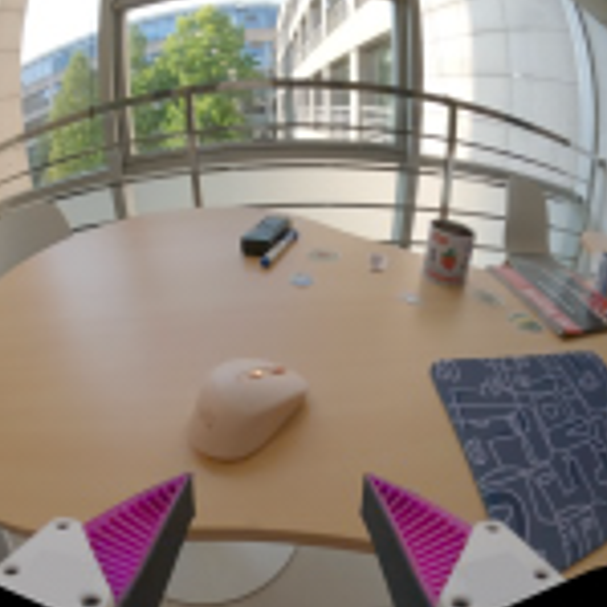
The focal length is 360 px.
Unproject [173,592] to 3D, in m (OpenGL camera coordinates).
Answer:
(-0.332, -0.745, -0.650)

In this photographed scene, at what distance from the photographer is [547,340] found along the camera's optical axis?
402 millimetres

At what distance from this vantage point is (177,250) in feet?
2.01

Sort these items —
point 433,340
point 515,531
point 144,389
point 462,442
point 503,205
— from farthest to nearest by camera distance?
point 503,205 → point 433,340 → point 144,389 → point 462,442 → point 515,531

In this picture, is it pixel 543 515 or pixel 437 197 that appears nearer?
pixel 543 515

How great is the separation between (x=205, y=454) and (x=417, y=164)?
186.3 centimetres

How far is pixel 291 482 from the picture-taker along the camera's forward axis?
0.24 metres

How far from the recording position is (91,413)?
282 mm

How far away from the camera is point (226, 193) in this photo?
1.69 m

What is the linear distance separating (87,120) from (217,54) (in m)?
0.74

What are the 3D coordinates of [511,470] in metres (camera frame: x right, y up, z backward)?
(0.177, -0.131, -0.235)

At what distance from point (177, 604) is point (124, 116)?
6.687 feet

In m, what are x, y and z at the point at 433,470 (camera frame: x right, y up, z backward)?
(0.106, -0.127, -0.245)

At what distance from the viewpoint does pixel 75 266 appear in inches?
22.88

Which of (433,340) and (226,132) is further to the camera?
(226,132)

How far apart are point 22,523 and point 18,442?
0.314ft

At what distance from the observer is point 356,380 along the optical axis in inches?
13.13

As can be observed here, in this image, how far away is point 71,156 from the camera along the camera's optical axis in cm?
149.9

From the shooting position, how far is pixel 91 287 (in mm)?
503

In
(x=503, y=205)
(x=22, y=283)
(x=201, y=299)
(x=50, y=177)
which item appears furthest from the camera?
(x=503, y=205)

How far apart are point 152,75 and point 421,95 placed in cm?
131.3

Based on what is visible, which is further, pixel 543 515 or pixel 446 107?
pixel 446 107

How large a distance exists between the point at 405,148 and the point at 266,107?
2.423 feet
